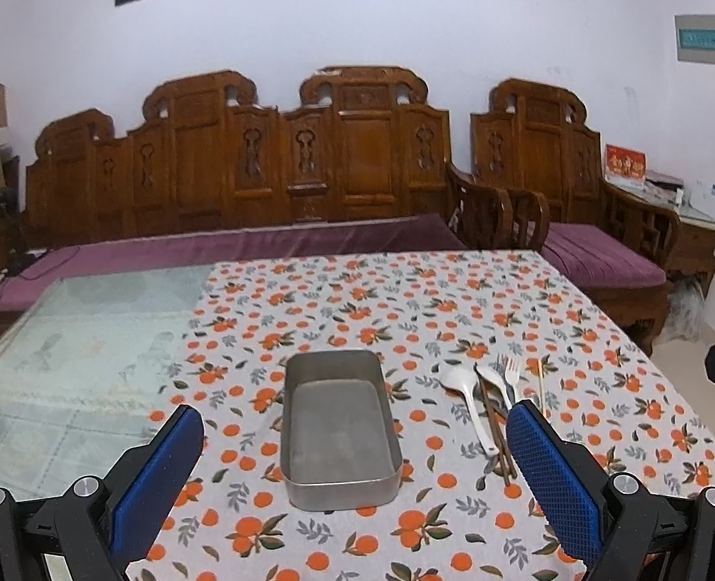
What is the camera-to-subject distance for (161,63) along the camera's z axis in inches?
49.79

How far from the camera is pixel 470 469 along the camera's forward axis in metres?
0.38

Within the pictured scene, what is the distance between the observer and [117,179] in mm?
1393

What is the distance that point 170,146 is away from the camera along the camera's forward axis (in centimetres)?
138.5

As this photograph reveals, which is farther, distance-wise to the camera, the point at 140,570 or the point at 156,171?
the point at 156,171

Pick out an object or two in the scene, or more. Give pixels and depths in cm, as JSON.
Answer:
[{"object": "empty metal tray", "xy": [336, 428], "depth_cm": 44.1}, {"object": "carved wooden sofa", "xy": [245, 178], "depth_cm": 144.5}, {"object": "orange-print tablecloth", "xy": [355, 574], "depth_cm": 27.5}]

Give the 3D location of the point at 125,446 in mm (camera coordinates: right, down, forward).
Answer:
(-308, 205, 398)

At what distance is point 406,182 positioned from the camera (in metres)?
1.49

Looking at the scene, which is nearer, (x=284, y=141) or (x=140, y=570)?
(x=140, y=570)

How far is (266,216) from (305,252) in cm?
35.4

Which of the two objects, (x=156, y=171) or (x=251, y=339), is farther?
(x=156, y=171)

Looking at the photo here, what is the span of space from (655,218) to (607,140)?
55.9cm

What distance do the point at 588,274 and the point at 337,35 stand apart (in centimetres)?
132.1

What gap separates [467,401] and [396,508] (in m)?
0.18

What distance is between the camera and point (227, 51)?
1.28 metres

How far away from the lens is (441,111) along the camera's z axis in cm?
142.1

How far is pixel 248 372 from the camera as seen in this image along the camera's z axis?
53.7cm

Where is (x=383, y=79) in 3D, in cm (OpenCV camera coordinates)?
(10.6, -86.8, 136.4)
